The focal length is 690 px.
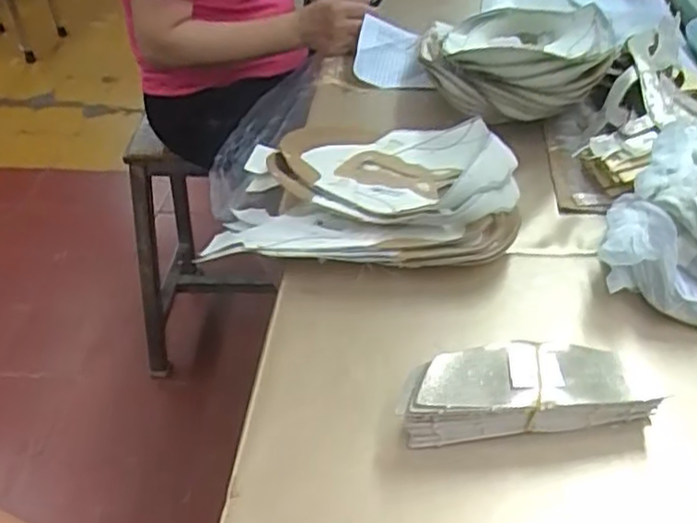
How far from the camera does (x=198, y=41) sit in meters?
1.043

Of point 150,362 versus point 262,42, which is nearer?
point 262,42

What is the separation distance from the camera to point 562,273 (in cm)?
59.8

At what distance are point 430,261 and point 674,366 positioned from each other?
21.0 centimetres

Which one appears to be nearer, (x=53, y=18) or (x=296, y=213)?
(x=296, y=213)

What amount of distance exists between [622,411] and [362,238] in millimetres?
251

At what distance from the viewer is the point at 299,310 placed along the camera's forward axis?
1.841 feet

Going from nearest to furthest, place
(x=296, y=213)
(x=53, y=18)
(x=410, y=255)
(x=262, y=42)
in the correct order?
(x=410, y=255)
(x=296, y=213)
(x=262, y=42)
(x=53, y=18)

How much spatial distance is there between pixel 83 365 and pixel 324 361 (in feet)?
4.362

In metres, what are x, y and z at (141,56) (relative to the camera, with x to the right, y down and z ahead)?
(-0.308, -0.305, 1.038)

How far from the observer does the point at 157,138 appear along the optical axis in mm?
1167

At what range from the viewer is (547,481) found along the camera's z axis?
1.460 ft

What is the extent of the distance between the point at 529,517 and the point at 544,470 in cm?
3.7

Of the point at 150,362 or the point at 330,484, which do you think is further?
the point at 150,362

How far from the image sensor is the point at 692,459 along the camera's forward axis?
45.9 centimetres

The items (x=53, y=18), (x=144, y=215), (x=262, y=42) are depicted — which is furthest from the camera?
(x=53, y=18)

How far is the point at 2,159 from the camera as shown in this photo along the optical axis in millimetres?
2103

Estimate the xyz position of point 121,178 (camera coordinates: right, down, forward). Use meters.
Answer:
(-0.601, -0.221, 1.846)

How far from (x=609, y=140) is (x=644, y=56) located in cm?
14.0

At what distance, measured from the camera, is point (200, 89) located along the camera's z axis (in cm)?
106.9

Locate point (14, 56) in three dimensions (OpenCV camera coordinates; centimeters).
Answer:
(-120.0, -73.6, 252.1)

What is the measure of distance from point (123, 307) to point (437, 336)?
4.034 feet

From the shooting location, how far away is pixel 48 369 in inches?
67.05
